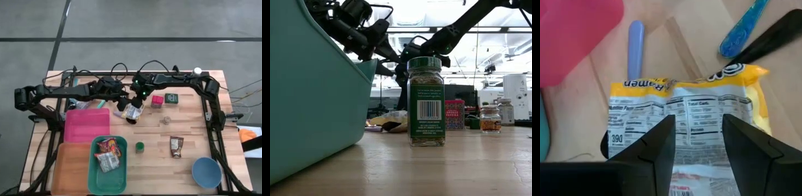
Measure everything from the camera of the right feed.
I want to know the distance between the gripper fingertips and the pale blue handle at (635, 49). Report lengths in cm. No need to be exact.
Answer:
13 cm
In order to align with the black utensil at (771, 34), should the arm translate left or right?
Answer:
Right
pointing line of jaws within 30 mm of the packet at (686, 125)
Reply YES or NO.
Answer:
YES
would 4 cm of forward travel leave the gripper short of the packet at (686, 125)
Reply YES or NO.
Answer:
NO
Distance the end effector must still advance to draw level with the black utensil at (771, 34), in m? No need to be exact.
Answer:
0.05 m
